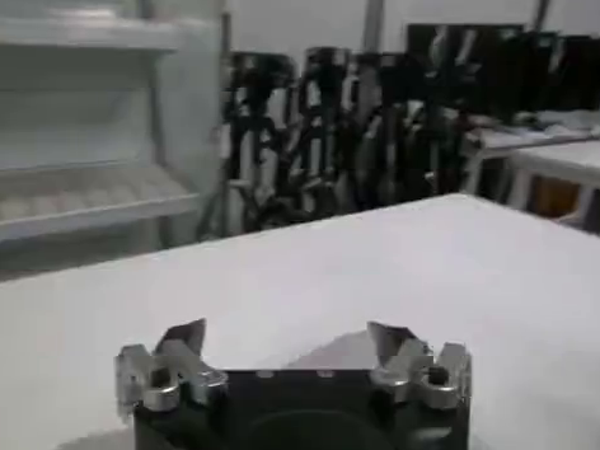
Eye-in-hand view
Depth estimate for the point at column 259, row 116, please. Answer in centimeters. around 118.8 cm
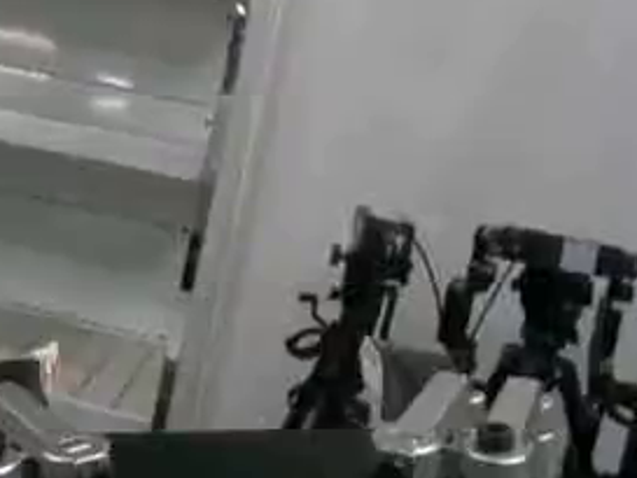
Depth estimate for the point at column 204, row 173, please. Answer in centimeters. around 88.9 cm
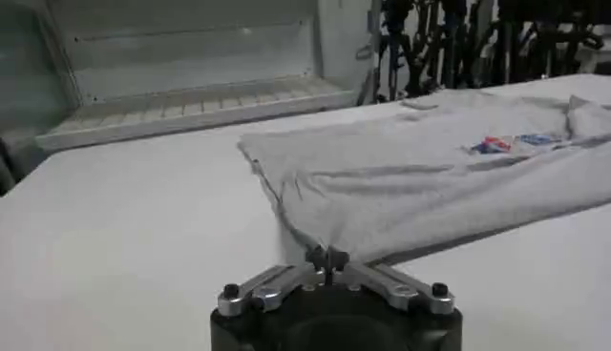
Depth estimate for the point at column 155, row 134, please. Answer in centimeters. around 94.8 cm
